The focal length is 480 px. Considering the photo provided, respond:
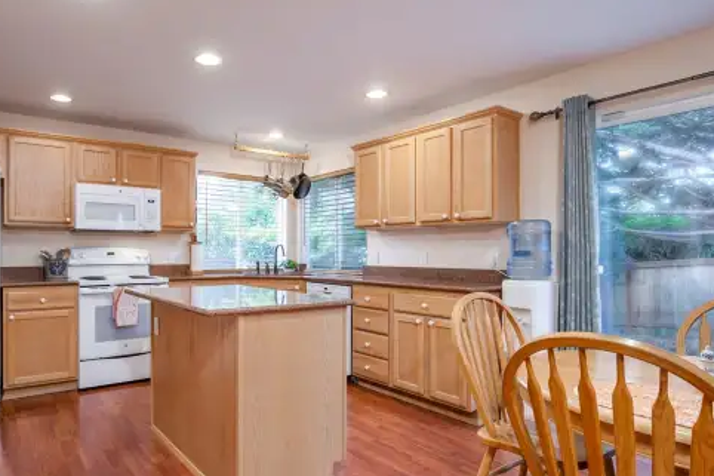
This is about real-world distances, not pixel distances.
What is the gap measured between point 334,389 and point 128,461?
1.23 metres

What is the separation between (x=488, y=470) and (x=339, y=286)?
98.7 inches

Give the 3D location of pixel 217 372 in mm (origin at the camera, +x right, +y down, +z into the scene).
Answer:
(-653, 627, 2177)

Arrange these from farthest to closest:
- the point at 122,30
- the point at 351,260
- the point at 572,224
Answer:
the point at 351,260
the point at 572,224
the point at 122,30

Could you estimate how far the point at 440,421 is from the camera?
3.36 m

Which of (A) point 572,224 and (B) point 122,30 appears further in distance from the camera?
(A) point 572,224

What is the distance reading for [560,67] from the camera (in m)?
3.51

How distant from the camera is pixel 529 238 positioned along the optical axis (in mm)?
3682

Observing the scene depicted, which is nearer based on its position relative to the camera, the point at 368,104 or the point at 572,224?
the point at 572,224

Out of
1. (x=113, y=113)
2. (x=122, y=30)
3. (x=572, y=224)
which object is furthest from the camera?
(x=113, y=113)

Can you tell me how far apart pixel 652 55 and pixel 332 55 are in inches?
78.0

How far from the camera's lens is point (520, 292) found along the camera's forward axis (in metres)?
3.30

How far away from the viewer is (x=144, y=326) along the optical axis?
13.5 feet

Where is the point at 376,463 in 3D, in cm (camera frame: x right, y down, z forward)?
(10, 123, 263)

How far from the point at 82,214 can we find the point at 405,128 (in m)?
3.10

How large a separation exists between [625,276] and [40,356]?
4.30 meters

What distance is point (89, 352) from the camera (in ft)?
12.4

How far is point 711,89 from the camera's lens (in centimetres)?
301

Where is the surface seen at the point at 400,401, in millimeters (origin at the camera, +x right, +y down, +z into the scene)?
(332, 1280, 3801)

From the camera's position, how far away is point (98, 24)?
260 centimetres

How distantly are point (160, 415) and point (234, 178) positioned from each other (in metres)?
3.24

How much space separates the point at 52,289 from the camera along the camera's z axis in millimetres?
3649
